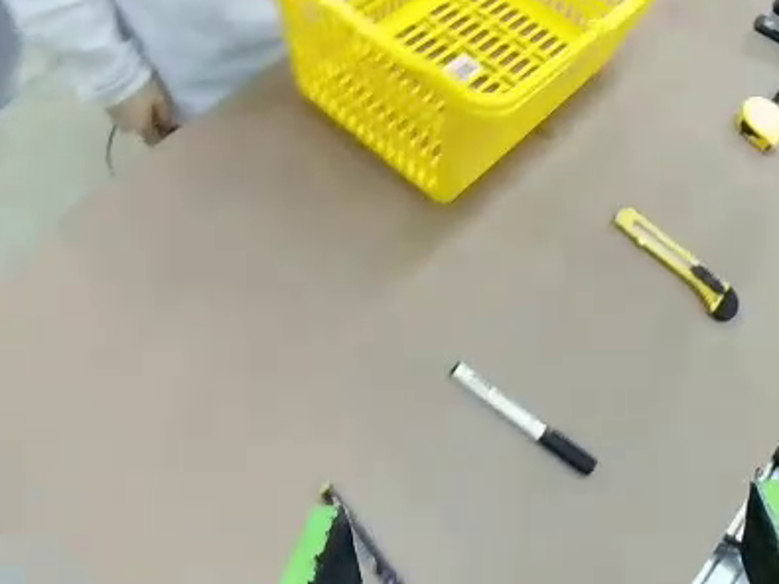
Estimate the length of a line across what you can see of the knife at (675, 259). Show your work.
True size ≈ 14.5 cm
Endpoints: (622, 209), (734, 314)
Size in the image = √((734 − 622)² + (314 − 209)²) = 154 px
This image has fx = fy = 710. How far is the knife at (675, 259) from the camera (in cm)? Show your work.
Distance from the camera = focal length × true size / size in the image = 710 × 14.5 / 154 = 66.9 cm
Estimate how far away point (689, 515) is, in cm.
55.7
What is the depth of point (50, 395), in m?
0.478
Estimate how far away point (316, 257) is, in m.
0.579
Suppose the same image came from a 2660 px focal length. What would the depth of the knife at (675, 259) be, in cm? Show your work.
Distance from the camera = focal length × true size / size in the image = 2660 × 14.5 / 154 = 250.5 cm
